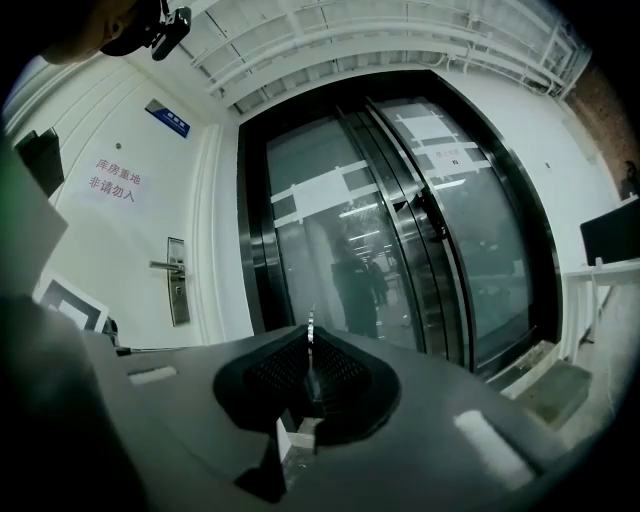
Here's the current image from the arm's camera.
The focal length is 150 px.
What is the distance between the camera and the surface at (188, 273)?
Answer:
It's 19.7 inches away.
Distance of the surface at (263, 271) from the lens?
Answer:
The camera is 32.8 inches from the surface at (263, 271).
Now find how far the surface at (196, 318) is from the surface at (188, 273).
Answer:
About 7.2 inches.
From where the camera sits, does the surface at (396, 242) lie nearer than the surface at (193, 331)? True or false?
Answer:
false
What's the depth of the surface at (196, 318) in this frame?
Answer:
I'd estimate 18.9 inches.
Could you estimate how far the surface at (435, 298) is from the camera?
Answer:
It's roughly 24.0 inches from the lens.
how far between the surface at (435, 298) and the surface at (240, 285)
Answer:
Close to 38.7 inches.
